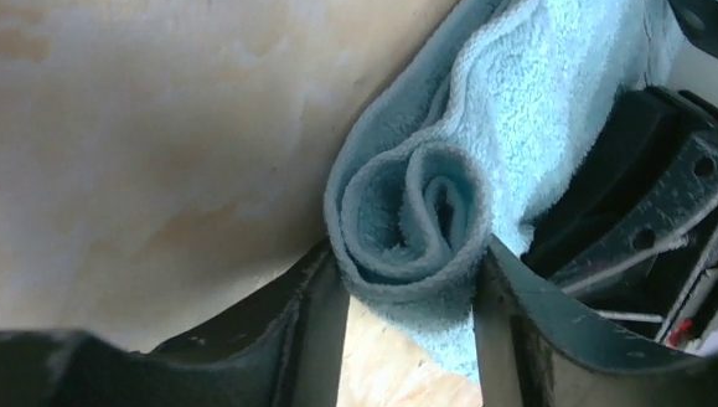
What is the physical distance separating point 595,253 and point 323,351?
136 millimetres

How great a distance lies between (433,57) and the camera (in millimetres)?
137

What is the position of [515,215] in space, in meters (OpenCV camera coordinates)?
(0.058, 0.004, 0.195)

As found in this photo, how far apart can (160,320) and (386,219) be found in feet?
0.184

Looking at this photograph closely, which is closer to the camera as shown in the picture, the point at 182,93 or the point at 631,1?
the point at 182,93

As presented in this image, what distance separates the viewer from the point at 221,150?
111 millimetres

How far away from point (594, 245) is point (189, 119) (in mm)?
159

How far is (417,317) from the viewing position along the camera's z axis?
0.425 feet

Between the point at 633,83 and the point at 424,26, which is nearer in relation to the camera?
the point at 424,26

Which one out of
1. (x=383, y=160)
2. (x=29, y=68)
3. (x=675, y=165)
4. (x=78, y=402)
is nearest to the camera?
(x=78, y=402)

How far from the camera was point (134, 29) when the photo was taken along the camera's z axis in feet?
0.290

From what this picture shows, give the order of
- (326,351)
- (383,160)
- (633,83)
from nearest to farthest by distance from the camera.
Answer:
(326,351) < (383,160) < (633,83)

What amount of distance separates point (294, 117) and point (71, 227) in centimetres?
4.8

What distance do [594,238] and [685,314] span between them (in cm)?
4.8

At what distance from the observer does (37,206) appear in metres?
0.092

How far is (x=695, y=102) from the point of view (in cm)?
20.2

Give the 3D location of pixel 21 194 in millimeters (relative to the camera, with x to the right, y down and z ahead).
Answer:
(-53, -2, 89)

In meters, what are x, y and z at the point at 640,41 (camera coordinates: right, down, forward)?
(0.112, -0.064, 0.200)

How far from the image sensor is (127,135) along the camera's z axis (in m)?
0.096

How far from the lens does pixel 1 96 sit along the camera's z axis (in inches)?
3.18

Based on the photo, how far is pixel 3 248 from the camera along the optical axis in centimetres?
9.1

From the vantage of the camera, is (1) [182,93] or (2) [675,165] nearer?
(1) [182,93]

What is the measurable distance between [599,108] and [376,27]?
0.123 metres
